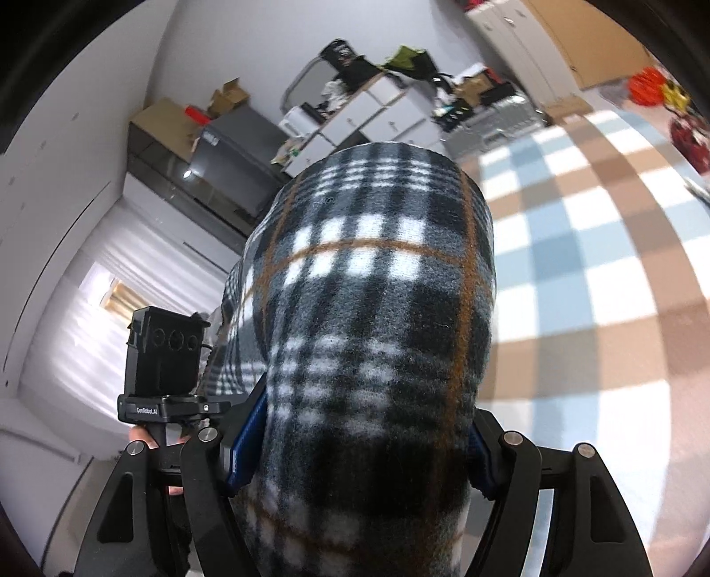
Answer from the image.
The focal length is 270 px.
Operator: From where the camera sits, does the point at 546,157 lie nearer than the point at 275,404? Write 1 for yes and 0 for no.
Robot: 0
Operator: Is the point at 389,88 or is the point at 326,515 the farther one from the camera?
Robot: The point at 389,88
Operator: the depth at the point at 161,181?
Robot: 77.9 in
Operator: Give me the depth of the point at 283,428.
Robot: 3.0 in
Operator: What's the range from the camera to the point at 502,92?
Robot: 29.1 in
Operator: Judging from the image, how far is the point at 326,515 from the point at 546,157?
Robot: 18.6 in
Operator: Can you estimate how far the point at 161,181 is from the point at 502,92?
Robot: 113.9 in
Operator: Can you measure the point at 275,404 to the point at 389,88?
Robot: 60.7 in
